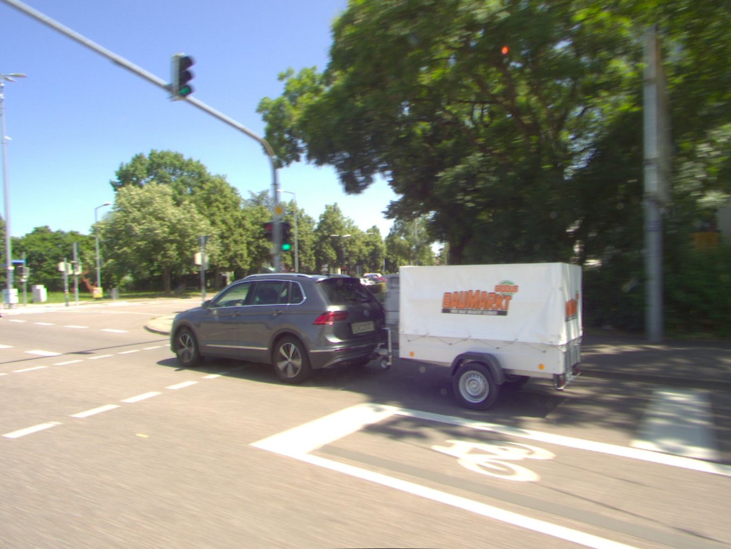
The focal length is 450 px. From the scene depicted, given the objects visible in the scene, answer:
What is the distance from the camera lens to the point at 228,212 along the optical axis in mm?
58880

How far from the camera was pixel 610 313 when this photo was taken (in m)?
10.3

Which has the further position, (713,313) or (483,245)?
(483,245)

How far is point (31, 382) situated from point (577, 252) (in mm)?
11910

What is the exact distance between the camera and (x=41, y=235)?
7646 centimetres

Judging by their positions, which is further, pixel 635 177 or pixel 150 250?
pixel 150 250

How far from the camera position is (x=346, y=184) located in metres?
13.4

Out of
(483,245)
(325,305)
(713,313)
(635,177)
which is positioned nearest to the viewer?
(325,305)

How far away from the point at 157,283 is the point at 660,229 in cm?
7227

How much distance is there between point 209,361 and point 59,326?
12.3 metres

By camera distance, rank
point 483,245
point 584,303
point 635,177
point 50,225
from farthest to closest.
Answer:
point 50,225 → point 483,245 → point 635,177 → point 584,303

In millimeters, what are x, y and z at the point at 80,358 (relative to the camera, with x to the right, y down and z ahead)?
(-5883, 1673, 9517)

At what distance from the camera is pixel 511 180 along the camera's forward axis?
11.7 metres

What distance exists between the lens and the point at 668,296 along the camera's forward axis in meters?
9.18

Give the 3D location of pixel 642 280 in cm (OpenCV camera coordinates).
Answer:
(610, 13, 963)

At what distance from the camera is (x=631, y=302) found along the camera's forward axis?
31.2ft

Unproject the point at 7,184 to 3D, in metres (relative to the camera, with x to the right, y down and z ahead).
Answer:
(-22.56, -5.42, 29.46)

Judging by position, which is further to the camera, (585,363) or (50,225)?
(50,225)

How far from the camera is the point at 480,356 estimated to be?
5330 millimetres

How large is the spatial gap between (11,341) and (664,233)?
16.7 m

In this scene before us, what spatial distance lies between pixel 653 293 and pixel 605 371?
9.94 ft

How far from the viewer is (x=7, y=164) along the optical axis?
29.5m

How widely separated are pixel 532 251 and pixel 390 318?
5.98m
